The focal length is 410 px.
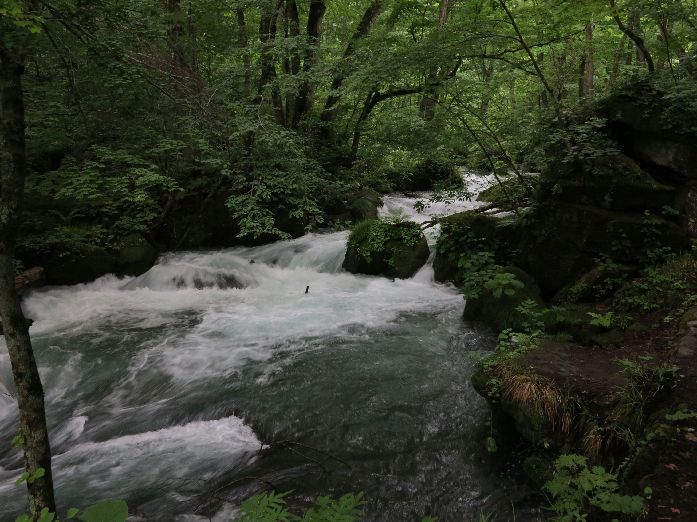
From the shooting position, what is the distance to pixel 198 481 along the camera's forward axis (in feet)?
12.7

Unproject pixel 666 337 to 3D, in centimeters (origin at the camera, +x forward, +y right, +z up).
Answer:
(472, 366, -88)

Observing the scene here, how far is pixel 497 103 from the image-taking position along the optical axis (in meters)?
11.2

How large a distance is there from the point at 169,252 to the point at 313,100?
691 cm

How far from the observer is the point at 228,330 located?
7.56m

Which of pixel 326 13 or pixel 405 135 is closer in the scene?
pixel 405 135

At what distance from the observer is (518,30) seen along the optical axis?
8143 millimetres

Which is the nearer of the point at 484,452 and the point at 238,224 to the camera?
the point at 484,452

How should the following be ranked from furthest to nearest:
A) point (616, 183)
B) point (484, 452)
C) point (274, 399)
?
point (616, 183)
point (274, 399)
point (484, 452)

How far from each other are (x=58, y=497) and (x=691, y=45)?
11.7 metres

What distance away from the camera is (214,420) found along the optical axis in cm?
490

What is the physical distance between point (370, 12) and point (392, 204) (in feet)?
21.0

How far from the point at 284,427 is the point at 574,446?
2.96 meters

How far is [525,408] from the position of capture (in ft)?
12.5

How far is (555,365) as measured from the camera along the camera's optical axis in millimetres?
4295

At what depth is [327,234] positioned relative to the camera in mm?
13117

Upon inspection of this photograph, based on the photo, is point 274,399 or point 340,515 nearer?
point 340,515

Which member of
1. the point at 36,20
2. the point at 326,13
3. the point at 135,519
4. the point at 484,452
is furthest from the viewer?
the point at 326,13

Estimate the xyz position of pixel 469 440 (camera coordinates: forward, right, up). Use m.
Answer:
(4.39, 1.30, -1.93)

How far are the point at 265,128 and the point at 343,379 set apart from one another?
19.4ft

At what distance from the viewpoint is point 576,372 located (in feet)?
13.6

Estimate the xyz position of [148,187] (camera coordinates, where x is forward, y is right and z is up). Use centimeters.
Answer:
(982, -477, 176)

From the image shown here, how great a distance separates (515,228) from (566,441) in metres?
5.39
